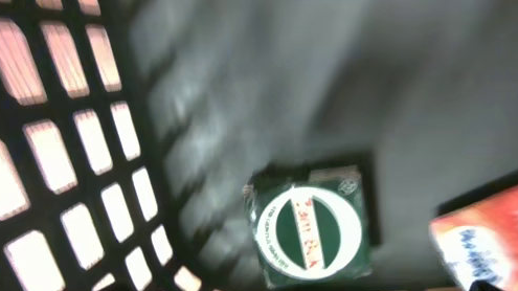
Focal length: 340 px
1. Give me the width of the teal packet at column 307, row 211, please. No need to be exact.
roughly 61 millimetres
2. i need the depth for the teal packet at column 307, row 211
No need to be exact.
Somewhere near 180 millimetres.
